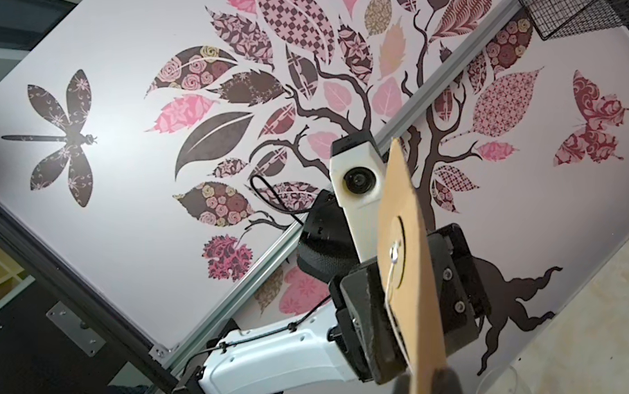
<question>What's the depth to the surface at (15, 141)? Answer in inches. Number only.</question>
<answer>35.0</answer>
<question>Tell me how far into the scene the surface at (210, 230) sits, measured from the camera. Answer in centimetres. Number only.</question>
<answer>90.1</answer>
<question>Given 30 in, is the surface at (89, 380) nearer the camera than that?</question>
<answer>No.</answer>
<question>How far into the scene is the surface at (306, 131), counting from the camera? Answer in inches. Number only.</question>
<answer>33.5</answer>
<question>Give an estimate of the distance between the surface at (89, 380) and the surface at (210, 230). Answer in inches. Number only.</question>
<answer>14.6</answer>
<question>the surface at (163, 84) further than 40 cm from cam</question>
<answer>Yes.</answer>
